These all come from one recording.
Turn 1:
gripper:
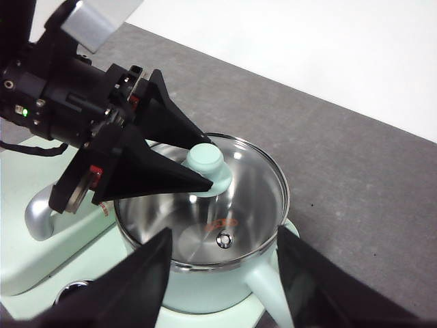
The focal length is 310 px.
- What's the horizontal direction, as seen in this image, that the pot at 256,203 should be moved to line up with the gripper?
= left
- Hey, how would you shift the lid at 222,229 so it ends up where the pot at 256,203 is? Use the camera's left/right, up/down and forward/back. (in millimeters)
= 35 to the right / 25 up / 0 back
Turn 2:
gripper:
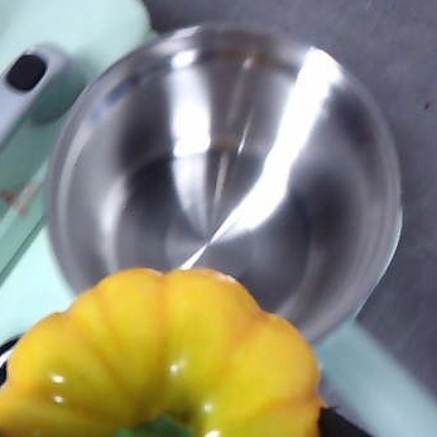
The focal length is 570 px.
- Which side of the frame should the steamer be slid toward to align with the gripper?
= left
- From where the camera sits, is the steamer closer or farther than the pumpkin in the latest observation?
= farther
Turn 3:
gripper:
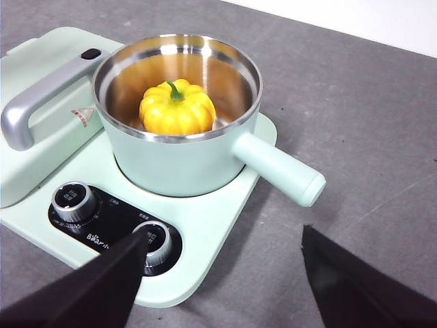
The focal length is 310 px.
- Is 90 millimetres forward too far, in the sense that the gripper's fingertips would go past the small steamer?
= No
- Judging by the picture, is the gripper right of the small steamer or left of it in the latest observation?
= right
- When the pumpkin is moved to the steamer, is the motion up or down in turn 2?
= up
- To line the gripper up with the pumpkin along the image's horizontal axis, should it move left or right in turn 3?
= left
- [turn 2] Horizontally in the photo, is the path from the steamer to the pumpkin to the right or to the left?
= left
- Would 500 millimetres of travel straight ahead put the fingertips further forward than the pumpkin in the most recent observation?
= Yes
